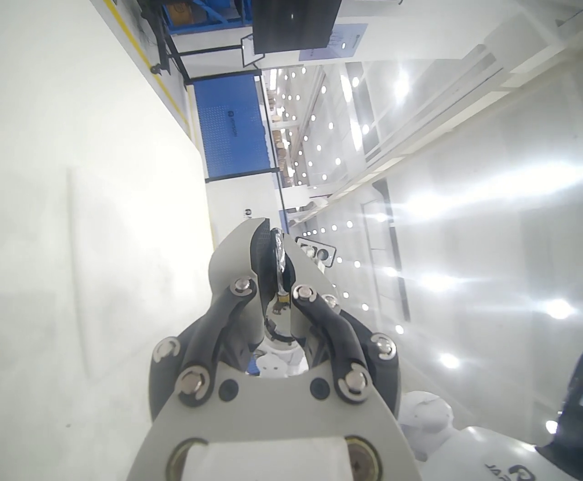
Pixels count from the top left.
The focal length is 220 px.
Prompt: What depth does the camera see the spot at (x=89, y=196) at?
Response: Approximately 22 centimeters.

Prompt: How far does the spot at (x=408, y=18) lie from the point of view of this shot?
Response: Roughly 268 centimeters from the viewpoint.

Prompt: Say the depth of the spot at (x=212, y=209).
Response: It's roughly 318 centimeters from the lens.

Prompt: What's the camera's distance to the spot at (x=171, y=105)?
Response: About 251 centimeters.

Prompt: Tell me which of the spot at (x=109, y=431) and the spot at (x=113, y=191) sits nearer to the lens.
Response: The nearer one is the spot at (x=109, y=431).

